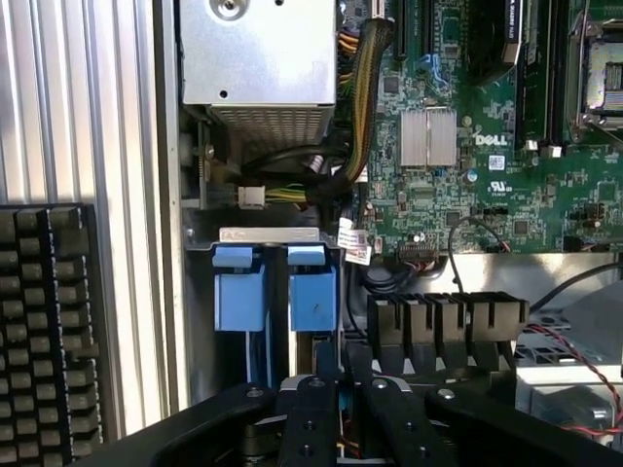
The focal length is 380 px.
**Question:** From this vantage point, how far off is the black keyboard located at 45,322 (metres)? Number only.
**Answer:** 0.294

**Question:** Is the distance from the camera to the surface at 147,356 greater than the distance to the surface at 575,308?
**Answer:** Yes

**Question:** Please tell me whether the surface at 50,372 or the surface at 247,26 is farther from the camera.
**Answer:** surface at 50,372

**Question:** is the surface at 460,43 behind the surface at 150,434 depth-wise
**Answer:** Yes

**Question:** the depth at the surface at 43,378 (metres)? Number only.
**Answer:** 0.301

